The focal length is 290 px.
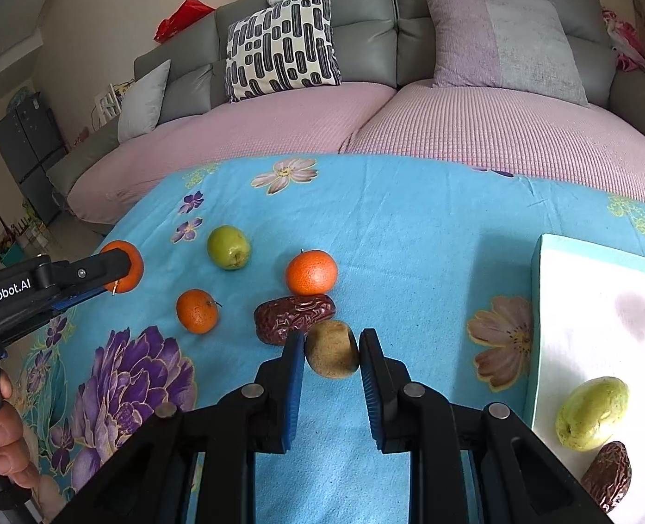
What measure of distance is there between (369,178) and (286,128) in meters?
0.281

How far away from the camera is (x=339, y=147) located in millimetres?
460

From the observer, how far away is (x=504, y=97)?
410mm

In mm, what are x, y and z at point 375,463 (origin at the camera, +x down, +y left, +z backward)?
(105, -27, -119)

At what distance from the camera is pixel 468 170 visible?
10.69 inches

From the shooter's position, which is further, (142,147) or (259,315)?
(142,147)

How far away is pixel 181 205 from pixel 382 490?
0.389 metres

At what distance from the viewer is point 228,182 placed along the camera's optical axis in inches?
14.13

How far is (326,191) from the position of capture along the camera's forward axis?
29.6cm

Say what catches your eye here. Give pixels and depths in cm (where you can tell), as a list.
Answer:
- green fruit (228, 247): 23.7 cm
- white tray (607, 317)
- small brown round fruit (332, 348): 10.8 cm
- dark wrinkled date (294, 318): 17.8 cm

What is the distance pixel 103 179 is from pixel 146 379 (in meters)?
1.029

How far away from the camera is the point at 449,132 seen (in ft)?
1.145

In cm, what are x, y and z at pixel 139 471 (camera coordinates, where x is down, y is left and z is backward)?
(5.2, 4.6, -4.5)

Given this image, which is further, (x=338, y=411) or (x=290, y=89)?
(x=290, y=89)

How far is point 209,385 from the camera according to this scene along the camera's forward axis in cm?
17.3

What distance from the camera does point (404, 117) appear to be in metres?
0.417

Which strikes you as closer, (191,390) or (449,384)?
(449,384)

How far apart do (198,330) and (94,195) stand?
108.6cm
